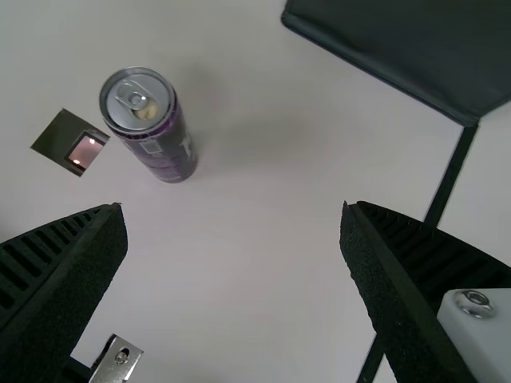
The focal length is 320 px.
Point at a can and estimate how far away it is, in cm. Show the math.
Position in the image: (139, 103)
Opposite edges: (127, 148), (177, 99)
Span in pixels = √((177 - 127)² + (148 - 99)²) = 70 px
Real span ≈ 5.4 cm
Depth = focal length × real span / span in pixels = 320 × 5.4 / 70 = 24.7 cm
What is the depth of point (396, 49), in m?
0.377
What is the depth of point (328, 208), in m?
0.377
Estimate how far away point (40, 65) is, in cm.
38.3
